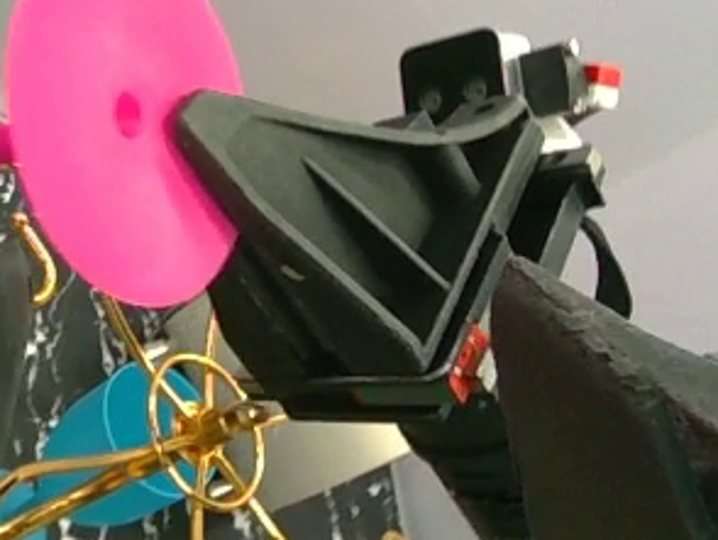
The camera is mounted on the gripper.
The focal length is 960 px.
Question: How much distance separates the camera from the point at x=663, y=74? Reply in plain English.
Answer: I'd estimate 93.8 cm.

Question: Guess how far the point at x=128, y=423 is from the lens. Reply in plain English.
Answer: I'd say 59.1 cm.

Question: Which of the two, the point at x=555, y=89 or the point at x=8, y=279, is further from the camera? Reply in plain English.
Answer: The point at x=555, y=89 sits farther back.

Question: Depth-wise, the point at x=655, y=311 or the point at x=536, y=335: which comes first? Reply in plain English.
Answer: That's the point at x=536, y=335.

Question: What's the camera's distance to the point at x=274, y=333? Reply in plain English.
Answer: It's about 23.2 cm away.

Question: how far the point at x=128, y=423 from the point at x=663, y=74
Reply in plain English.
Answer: The distance is about 62.5 cm.

